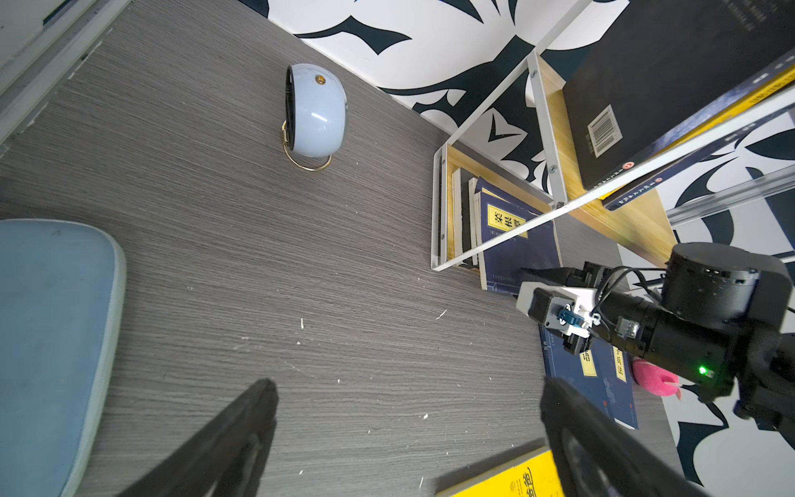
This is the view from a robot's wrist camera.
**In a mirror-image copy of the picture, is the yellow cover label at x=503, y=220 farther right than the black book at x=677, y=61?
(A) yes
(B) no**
(A)

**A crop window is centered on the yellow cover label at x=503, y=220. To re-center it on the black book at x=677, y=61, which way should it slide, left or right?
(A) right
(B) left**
(A)

